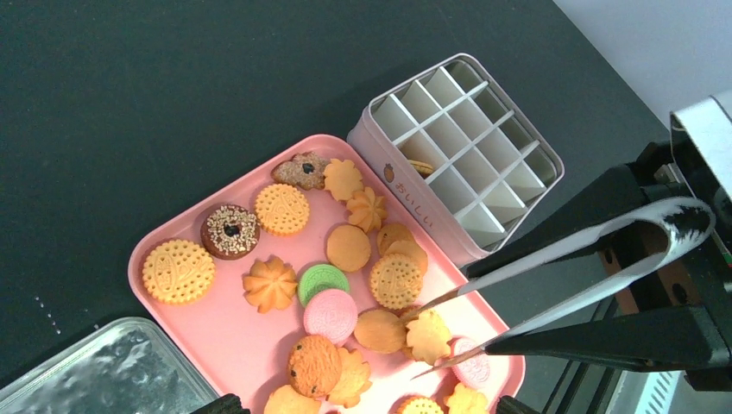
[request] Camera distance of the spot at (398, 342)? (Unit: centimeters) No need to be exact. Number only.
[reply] 32
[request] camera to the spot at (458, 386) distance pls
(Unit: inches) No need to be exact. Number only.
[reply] 13
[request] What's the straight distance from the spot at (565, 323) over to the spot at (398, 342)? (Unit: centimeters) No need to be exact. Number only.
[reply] 21
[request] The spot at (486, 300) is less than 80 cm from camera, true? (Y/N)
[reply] Y.
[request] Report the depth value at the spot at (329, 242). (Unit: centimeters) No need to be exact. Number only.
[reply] 33
